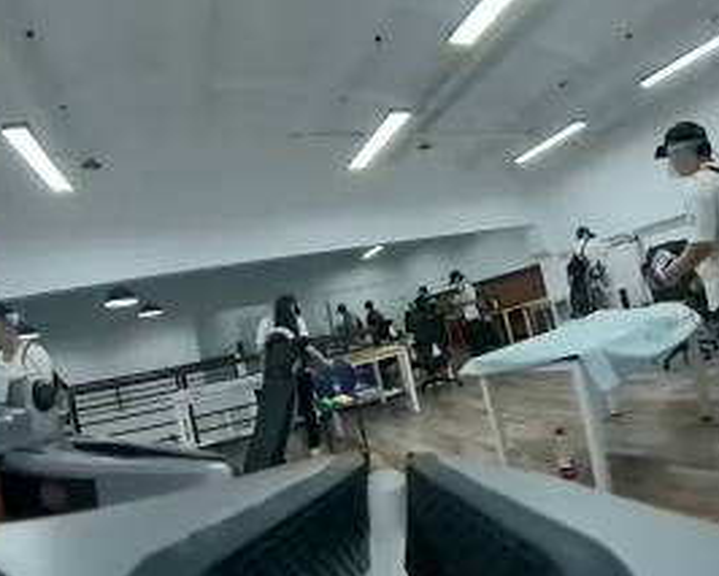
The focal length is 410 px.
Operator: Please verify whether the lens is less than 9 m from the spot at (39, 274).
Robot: Yes
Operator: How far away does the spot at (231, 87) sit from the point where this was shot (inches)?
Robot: 148.3 in
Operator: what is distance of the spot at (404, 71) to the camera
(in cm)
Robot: 396.4 cm
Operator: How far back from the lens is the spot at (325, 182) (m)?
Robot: 5.171 m
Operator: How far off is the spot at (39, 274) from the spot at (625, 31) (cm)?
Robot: 695.2 cm
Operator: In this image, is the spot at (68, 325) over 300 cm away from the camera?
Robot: Yes
